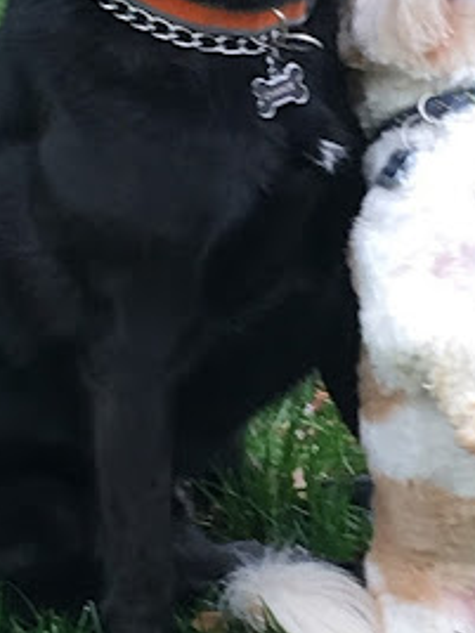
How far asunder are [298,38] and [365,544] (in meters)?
0.85

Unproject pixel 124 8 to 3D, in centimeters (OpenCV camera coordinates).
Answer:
(-16, -43, 244)

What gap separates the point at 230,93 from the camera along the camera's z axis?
2.43 m

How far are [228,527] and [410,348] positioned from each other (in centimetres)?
87

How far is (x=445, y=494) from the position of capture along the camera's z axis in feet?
7.66

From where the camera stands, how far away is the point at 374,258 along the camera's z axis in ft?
7.56

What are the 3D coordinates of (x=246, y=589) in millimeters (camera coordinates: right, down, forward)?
(14, 391, 2597)

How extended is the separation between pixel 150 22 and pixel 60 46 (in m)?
0.14

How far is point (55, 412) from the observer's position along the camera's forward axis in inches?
105

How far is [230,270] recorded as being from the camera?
8.09ft

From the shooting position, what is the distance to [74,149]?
242 centimetres

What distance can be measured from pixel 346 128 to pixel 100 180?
1.28 feet

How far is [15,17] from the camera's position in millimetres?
2562

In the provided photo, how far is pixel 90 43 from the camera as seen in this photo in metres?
2.45

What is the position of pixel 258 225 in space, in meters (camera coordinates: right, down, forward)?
(0.03, -0.13, 2.45)

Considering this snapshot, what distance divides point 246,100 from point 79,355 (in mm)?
435

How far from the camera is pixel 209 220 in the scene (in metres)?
2.39

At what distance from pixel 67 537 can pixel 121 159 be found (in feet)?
2.09
